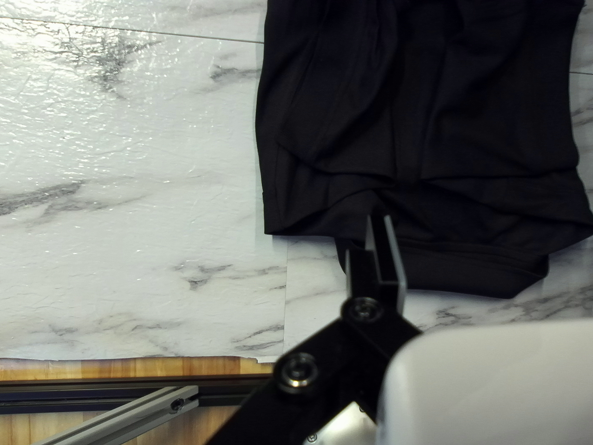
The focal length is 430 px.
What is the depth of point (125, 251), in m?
0.364
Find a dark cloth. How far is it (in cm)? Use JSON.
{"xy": [414, 127], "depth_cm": 37.4}
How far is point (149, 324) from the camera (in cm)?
37.6
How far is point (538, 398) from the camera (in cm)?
6.7
